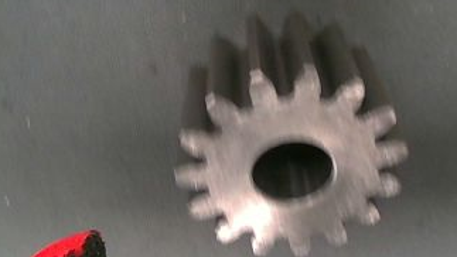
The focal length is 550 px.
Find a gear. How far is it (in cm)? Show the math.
Position in the image: (289, 117)
Edge pixels: (182, 118), (404, 155)
Apparent span = √((404 - 182)² + (155 - 118)²) = 225 px
Actual span ≈ 4.0 cm
Depth = focal length · actual span / apparent span = 550 · 4.0 / 225 = 9.8 cm
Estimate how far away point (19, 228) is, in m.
0.13
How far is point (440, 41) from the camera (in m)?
0.11
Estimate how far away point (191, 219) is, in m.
0.14
